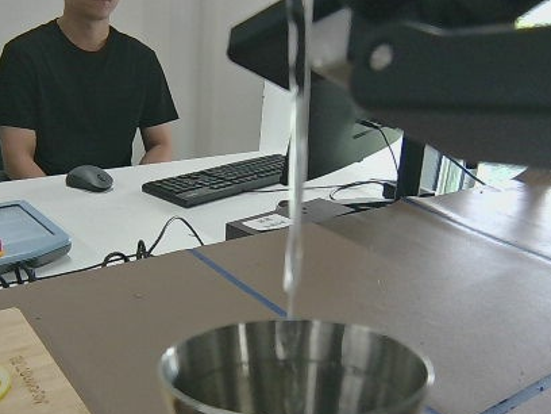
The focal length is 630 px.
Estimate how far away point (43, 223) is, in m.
1.02
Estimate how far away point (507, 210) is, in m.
1.00
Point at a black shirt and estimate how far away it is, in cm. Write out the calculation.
Pixel: (84, 102)
Edges: (13, 41), (133, 139)
Apparent size = √((133 - 13)² + (139 - 41)²) = 155 px
Actual size ≈ 40.1 cm
Distance = focal length · actual size / apparent size = 630 · 40.1 / 155 = 163.0 cm
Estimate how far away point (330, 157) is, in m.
1.01
